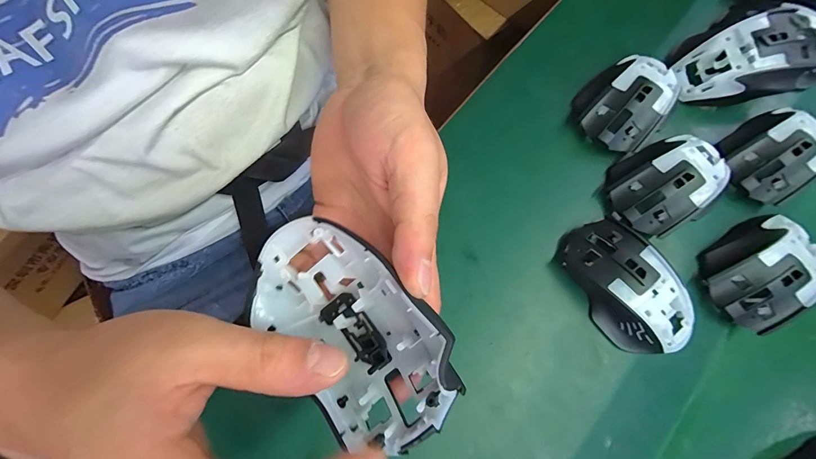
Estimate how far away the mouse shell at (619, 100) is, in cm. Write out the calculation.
Edges: (587, 138), (662, 62)
Actual size ~ 10.0 cm
Apparent size = sqrt((662 - 587)**2 + (138 - 62)**2) = 107 px
Focal length ~ 370 px
Distance = focal length * actual size / apparent size = 370 * 10.0 / 107 = 34.6 cm
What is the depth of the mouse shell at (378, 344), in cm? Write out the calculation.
Edges: (276, 230), (431, 435)
Actual size ~ 12.6 cm
Apparent size = sqrt((431 - 276)**2 + (435 - 230)**2) = 257 px
Distance = focal length * actual size / apparent size = 370 * 12.6 / 257 = 18.1 cm
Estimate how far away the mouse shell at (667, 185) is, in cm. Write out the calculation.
Edges: (610, 214), (719, 154)
Actual size ~ 10.8 cm
Apparent size = sqrt((719 - 610)**2 + (214 - 154)**2) = 124 px
Distance = focal length * actual size / apparent size = 370 * 10.8 / 124 = 32.2 cm
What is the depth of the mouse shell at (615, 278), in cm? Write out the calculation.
Edges: (588, 223), (670, 352)
Actual size ~ 12.3 cm
Apparent size = sqrt((670 - 588)**2 + (352 - 223)**2) = 153 px
Distance = focal length * actual size / apparent size = 370 * 12.3 / 153 = 29.7 cm
